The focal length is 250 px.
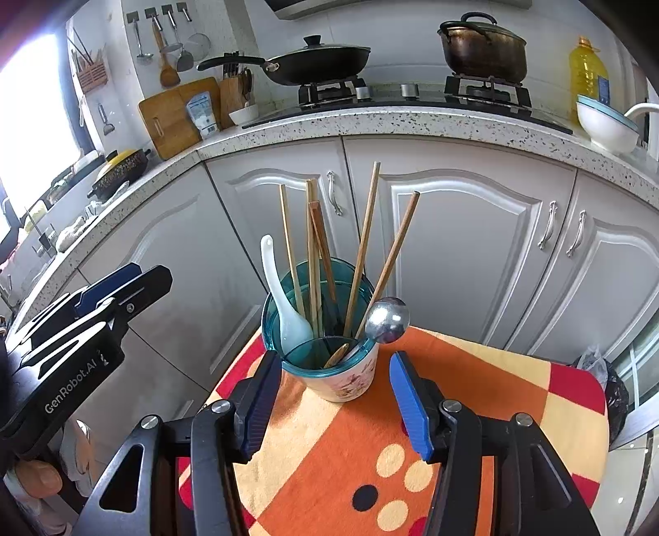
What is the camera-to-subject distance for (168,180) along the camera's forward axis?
1.675ft

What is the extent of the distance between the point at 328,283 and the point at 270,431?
205 millimetres

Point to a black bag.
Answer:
(609, 383)

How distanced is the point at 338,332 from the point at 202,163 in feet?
2.116

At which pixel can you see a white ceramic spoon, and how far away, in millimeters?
(283, 305), 256 millimeters

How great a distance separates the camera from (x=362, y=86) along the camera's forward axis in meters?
0.534

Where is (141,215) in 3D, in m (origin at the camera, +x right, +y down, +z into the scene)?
(-0.480, -0.193, 0.485)

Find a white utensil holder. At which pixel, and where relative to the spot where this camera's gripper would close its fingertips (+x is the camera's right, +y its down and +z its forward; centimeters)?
[350, 382], offset (1.8, 5.2, 11.1)

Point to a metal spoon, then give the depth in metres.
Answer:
(388, 315), 0.210 metres

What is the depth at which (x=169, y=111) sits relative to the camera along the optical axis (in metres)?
0.607

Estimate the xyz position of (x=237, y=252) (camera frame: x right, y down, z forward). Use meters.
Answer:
(-0.329, -0.139, 0.834)

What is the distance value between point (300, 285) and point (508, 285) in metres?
0.475

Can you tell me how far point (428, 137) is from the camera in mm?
340

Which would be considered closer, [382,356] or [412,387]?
[412,387]

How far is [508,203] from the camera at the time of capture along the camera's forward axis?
35.3 cm

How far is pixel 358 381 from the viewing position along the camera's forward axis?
9.93 inches

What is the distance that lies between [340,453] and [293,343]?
0.475ft

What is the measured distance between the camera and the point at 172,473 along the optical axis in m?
0.051

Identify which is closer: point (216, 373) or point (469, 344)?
point (469, 344)

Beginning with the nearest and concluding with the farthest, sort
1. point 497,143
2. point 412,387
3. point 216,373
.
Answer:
point 412,387 → point 497,143 → point 216,373

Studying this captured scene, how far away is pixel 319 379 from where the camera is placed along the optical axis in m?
0.215
